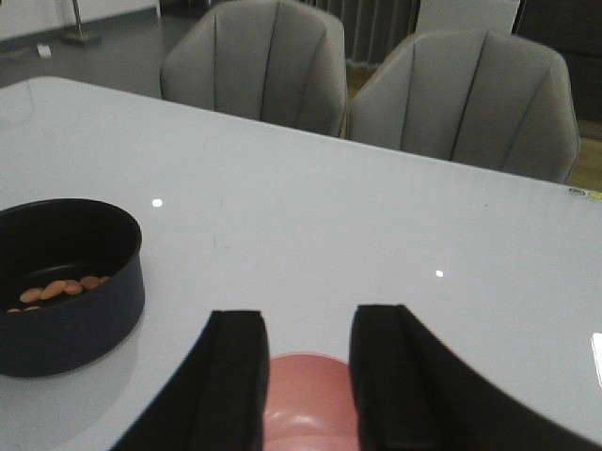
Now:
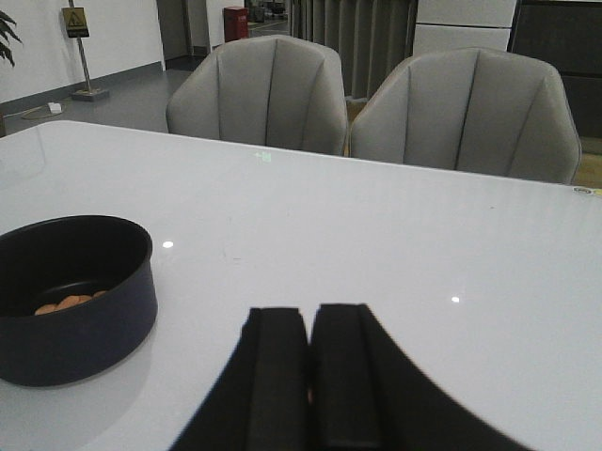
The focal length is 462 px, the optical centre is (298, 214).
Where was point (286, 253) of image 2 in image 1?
[277, 242]
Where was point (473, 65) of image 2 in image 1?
[479, 48]
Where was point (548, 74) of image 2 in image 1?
[555, 64]
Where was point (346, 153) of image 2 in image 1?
[344, 131]
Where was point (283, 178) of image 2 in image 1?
[278, 159]
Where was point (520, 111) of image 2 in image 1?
[523, 100]
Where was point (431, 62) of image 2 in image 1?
[437, 41]
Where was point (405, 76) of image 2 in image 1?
[409, 54]
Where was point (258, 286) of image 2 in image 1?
[247, 277]
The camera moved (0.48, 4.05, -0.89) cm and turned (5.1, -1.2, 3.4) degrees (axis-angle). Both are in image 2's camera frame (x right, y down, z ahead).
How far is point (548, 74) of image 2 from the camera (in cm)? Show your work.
In image 1: (555, 64)
Lens distortion: small
With the camera's turn undone = (555, 64) rotated by (-5.1, 1.2, -3.4) degrees = (553, 92)
Disparity in y = 92 - 74 = 18 px
Pixels from centre = 92 - 214 = -122 px
Depth = (focal length * move down - pixels from centre * move ahead) / disparity = (462 * 4.05 - (-122) * (-0.89)) / 18 = (1871.1 - 108.58) / 18 = 1762.52 / 18 = 97.9 cm
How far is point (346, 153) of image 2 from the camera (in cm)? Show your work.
In image 1: (344, 131)
Lens distortion: small
With the camera's turn undone = (344, 131) rotated by (-5.1, 1.2, -3.4) degrees = (349, 170)
Disparity in y = 170 - 153 = 17 px
Pixels from centre = 170 - 214 = -44 px
Depth = (focal length * move down - pixels from centre * move ahead) / disparity = (462 * 4.05 - (-44) * (-0.89)) / 17 = (1871.1 - 39.16) / 17 = 1831.94 / 17 = 107.8 cm
